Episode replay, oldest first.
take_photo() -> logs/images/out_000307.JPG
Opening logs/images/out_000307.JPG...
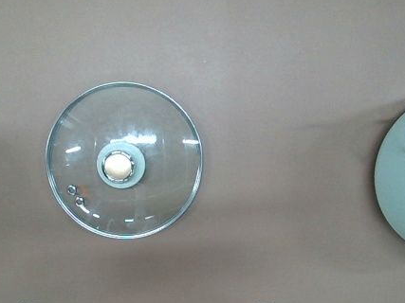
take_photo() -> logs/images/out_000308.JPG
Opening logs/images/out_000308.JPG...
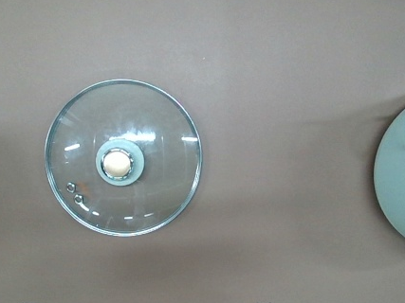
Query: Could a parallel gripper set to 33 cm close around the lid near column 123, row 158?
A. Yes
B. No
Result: A.
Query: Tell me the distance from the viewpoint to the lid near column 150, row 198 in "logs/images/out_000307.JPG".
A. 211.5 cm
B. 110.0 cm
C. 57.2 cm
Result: C.
